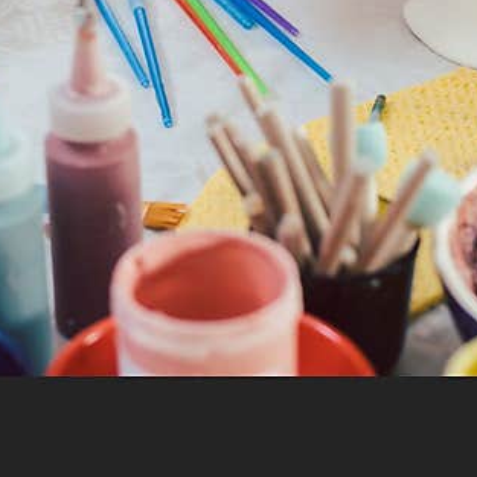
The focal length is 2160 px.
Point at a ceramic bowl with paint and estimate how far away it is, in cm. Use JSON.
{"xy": [310, 352], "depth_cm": 71.1}
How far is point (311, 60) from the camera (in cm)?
93.3
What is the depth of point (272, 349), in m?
0.66
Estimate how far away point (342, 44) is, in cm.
94.8
